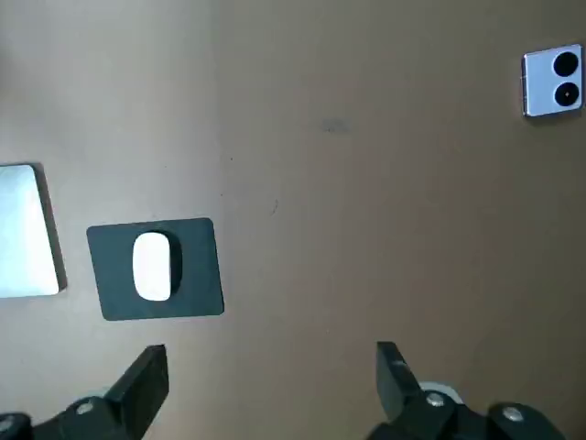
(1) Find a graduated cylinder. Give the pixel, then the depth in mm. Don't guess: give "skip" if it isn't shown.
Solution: skip
(2) Find the mouse. Give the pixel, then the depth in mm. Don't guess: give "skip" if it isn't shown.
Solution: 153,265, 554 mm
(3) Estimate the distance between the camera and the surface at 333,333.
Solution: 584 mm
